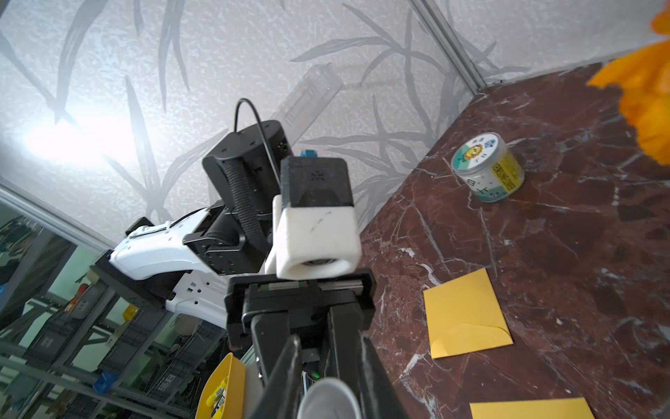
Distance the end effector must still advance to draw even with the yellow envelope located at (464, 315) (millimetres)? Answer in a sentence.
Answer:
The remaining forward travel before the fingers are even with the yellow envelope located at (464, 315) is 189 mm.
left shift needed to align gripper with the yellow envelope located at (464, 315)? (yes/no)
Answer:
no
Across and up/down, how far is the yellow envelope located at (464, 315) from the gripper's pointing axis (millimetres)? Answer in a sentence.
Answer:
The sideways and vertical offset from the gripper's axis to the yellow envelope located at (464, 315) is 203 mm right and 198 mm down.
